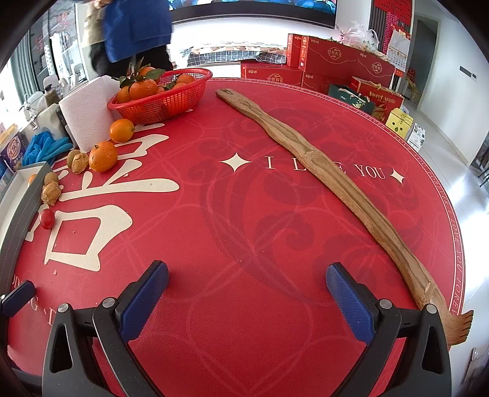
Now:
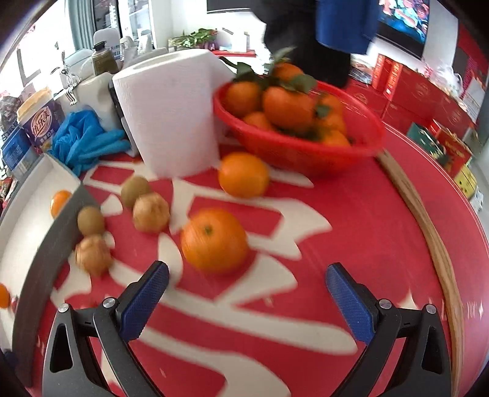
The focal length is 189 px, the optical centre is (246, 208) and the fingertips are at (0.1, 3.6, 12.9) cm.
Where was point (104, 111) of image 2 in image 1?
[55, 128]
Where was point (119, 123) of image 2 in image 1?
[64, 132]
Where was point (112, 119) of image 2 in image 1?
[60, 131]
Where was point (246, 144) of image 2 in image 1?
[126, 118]
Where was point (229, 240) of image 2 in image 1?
[104, 149]
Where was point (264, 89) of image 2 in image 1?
[130, 86]
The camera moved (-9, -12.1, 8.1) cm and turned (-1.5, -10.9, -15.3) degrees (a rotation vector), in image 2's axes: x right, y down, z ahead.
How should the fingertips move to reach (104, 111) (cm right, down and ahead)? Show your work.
Same point in image 1: (55, 128)
Lens distortion: too large to triangulate
Depth by eye ~ 15.4 cm
Right of the camera ~ -16.9 cm
Down from the camera ~ -11.6 cm
Offset = (right, down, depth) - fingertips = (-16.9, -11.6, 15.4) - (0.1, 3.6, 12.9) = (-17.0, -15.2, 2.5) cm
Is that point where the fingertips would close? no
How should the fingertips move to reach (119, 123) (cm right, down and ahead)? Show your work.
Same point in image 1: (64, 132)
Lens distortion: too large to triangulate
Depth by eye ~ 17.1 cm
Right of the camera ~ -15.3 cm
Down from the camera ~ -10.2 cm
Offset = (right, down, depth) - fingertips = (-15.3, -10.2, 17.1) - (0.1, 3.6, 12.9) = (-15.4, -13.8, 4.2) cm
Is that point where the fingertips would close? no
